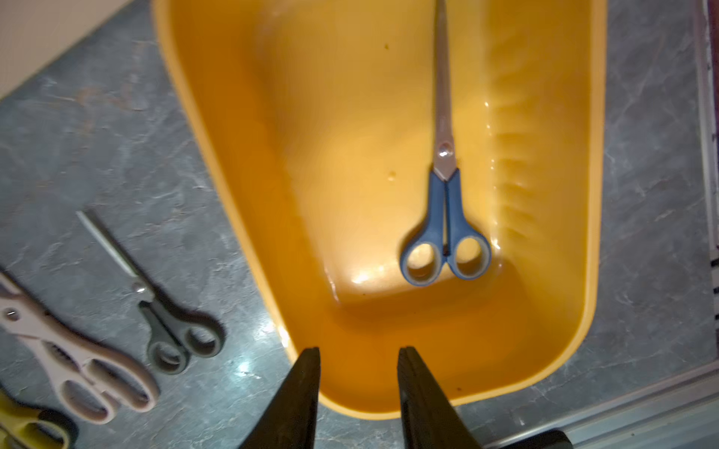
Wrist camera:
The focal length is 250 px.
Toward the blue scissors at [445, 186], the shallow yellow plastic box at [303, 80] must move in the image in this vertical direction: down.
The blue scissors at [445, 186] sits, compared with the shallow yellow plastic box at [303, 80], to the right in the photo.
